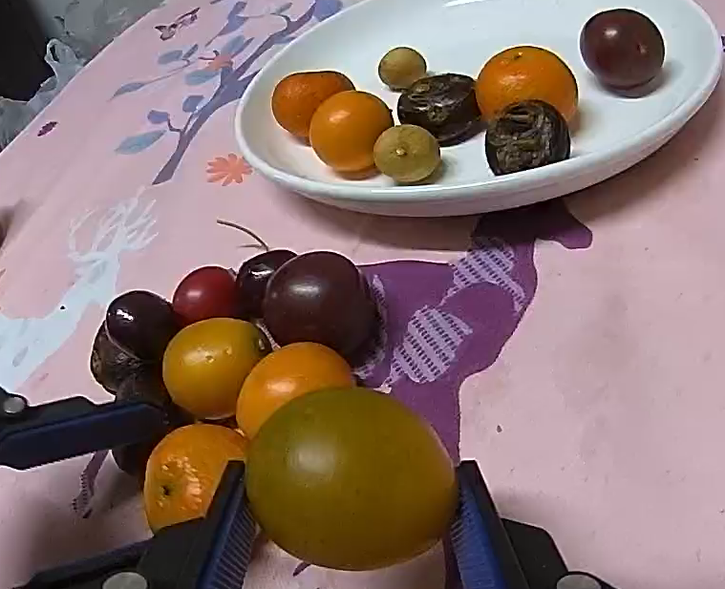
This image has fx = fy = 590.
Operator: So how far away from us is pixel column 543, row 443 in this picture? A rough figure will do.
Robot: 163 millimeters
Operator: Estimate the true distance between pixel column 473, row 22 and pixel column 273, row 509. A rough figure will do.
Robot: 344 millimeters
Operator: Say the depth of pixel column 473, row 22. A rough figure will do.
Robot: 352 millimeters
